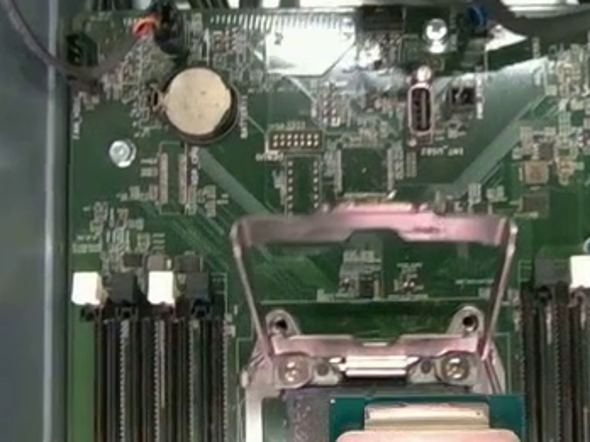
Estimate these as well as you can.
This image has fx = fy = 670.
The camera is separated from the spot at pixel [555, 288] by 184 mm.
The spot at pixel [338, 66] and the spot at pixel [555, 288] are 93 mm apart.
The distance from the camera to the spot at pixel [122, 170] is 213 mm.
Given the spot at pixel [339, 0] and the spot at pixel [429, 131], the farther one from the lens is the spot at pixel [339, 0].
The camera is separated from the spot at pixel [556, 87] by 197 mm.
By my estimate, the spot at pixel [338, 66] is 206 mm from the camera.
The camera sees the spot at pixel [158, 349] at a depth of 204 mm.
